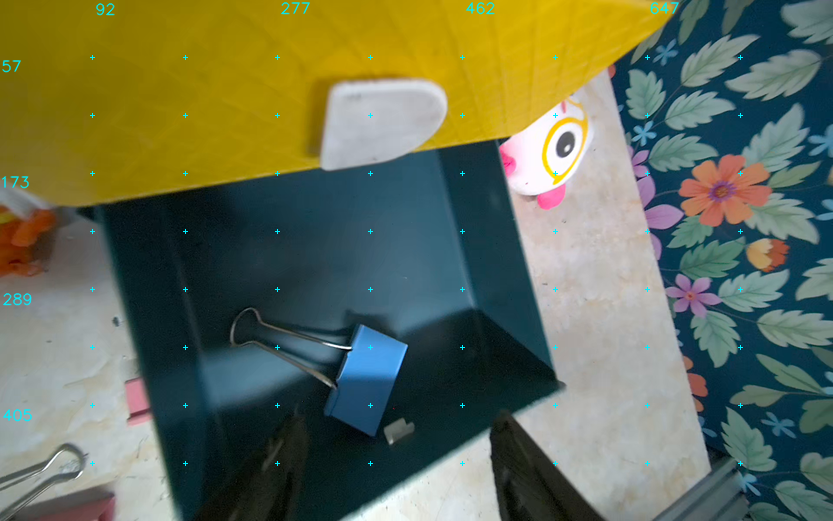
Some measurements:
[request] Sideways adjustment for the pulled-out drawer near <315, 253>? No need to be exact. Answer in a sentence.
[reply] It comes to 5 cm left.
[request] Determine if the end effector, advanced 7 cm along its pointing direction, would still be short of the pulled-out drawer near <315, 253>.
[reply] yes
